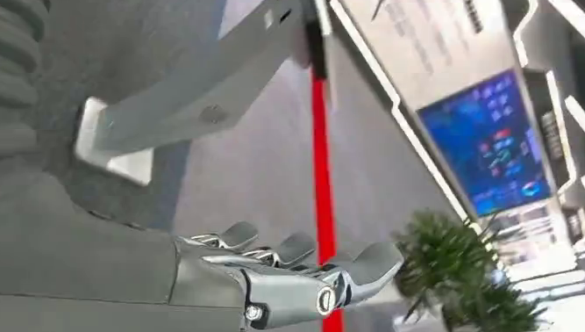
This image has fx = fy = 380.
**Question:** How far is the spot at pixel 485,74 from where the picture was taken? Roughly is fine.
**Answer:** The camera sees the spot at pixel 485,74 at a depth of 220 in.

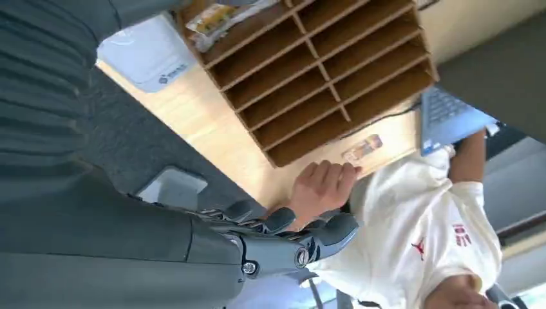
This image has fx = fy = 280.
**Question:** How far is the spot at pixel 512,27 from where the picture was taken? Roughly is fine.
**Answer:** The camera sees the spot at pixel 512,27 at a depth of 18 in.

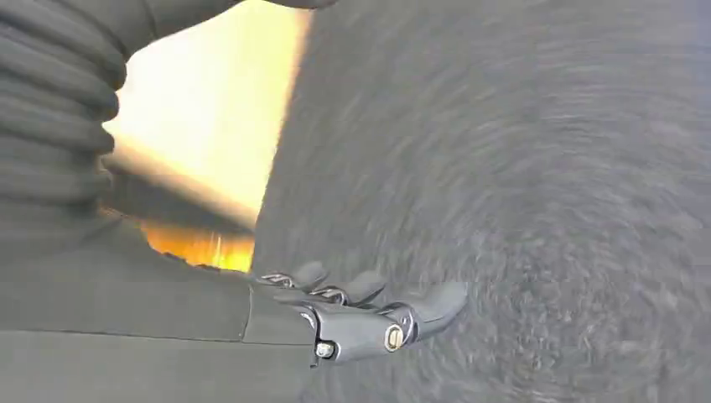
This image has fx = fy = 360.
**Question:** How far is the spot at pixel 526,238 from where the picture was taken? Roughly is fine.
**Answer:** The camera sees the spot at pixel 526,238 at a depth of 32 in.

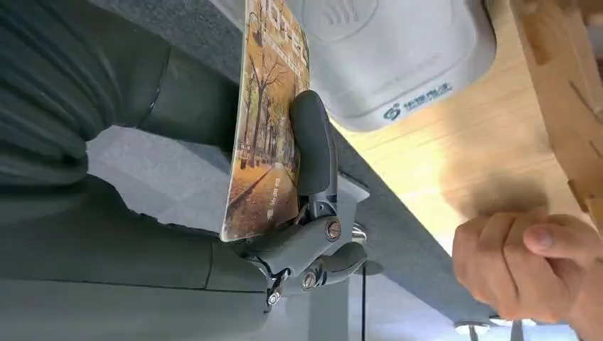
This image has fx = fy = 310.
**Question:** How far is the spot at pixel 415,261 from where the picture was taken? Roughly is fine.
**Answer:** The camera sees the spot at pixel 415,261 at a depth of 86 in.

